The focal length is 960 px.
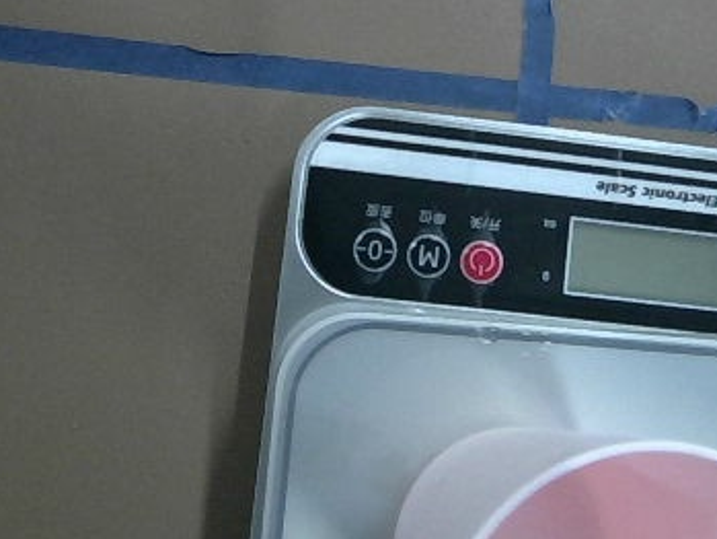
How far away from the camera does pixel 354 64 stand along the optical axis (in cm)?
27.6

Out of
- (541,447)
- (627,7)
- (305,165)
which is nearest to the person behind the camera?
(541,447)

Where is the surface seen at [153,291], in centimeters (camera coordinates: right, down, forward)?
(-5.8, 0.6, 27.2)

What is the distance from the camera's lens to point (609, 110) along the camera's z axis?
28.3 cm

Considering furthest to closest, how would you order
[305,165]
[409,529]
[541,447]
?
[305,165] → [409,529] → [541,447]

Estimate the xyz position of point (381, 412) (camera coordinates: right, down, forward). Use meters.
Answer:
(0.006, 0.036, 0.246)

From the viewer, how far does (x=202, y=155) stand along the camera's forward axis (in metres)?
0.273

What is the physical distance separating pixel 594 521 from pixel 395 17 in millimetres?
149

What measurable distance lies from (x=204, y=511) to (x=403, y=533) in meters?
0.065

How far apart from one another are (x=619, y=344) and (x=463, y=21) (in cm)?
10.4

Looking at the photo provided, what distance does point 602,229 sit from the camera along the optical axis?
263mm

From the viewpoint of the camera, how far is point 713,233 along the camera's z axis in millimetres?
265

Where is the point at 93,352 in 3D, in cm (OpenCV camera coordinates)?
(-7.4, 2.3, 27.1)

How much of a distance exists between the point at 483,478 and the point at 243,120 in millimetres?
123

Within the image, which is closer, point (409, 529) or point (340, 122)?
point (409, 529)

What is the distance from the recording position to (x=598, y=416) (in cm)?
25.1

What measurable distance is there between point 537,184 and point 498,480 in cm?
9.1

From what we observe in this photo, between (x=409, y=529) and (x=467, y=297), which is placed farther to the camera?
(x=467, y=297)

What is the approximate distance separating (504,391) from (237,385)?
76 mm

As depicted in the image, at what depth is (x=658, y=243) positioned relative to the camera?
0.264 meters

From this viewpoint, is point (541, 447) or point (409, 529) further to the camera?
point (409, 529)

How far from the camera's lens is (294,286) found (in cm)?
25.7

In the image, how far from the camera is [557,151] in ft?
0.858
